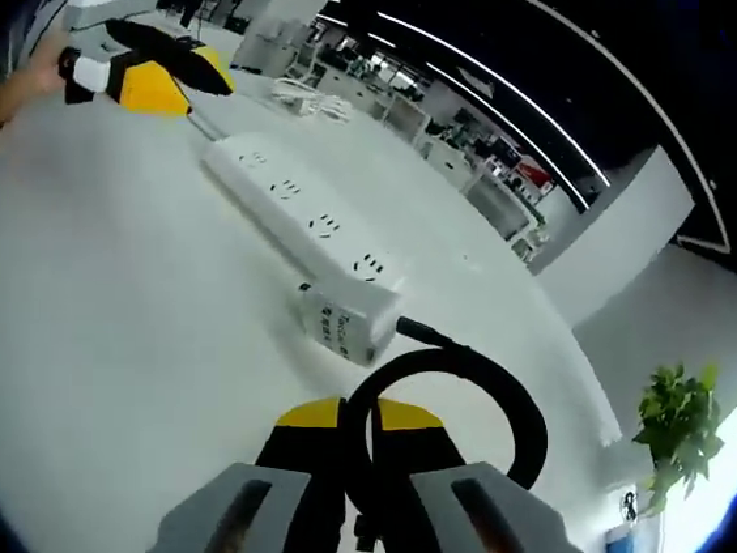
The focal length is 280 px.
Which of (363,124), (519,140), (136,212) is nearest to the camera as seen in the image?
(136,212)

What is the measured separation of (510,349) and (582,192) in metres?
5.385

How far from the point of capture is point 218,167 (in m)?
0.203

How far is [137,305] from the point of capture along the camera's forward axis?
109 mm

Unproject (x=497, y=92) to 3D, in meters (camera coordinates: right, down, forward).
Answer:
(2.440, -3.475, 3.934)

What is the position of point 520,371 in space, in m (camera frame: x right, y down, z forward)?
(0.222, 0.138, 0.340)

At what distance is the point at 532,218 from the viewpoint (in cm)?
131.5

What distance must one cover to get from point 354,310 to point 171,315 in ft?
0.331

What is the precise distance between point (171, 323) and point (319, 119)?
546 mm

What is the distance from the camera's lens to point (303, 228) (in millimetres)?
199

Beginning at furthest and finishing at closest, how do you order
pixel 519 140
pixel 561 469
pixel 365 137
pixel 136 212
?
pixel 519 140 → pixel 365 137 → pixel 561 469 → pixel 136 212

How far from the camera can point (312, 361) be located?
16.2 cm

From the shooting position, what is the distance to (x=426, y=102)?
4561mm

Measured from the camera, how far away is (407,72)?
4.278 meters

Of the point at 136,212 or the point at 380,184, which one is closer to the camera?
the point at 136,212

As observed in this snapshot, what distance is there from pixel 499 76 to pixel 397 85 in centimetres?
199.7

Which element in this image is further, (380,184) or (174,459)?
(380,184)

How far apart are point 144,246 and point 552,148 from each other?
5632 mm

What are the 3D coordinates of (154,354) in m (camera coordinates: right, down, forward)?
(-0.105, 0.038, 0.102)

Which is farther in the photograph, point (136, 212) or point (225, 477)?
point (136, 212)

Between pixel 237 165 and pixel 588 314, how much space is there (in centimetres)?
299.9

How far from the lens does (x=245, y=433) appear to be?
0.109 m

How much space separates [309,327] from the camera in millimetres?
158
